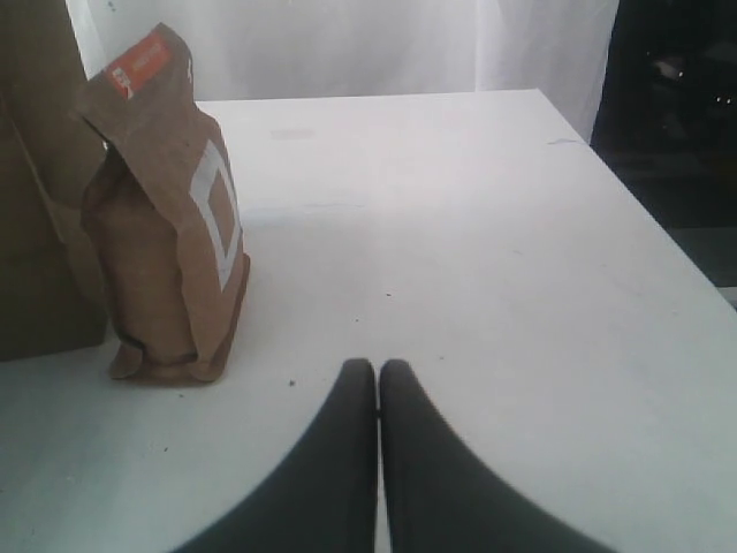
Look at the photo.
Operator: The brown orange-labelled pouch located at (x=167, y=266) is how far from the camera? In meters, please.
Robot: It's 0.297 m away.
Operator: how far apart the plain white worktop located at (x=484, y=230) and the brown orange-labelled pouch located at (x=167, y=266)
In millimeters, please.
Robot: Close to 267 mm.
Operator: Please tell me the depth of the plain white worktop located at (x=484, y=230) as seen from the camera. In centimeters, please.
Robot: About 47.0 cm from the camera.
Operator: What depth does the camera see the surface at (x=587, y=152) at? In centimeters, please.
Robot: Looks like 59.0 cm.
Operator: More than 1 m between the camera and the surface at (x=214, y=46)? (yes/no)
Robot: no
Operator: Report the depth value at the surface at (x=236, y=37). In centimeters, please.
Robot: It's 75.0 cm away.
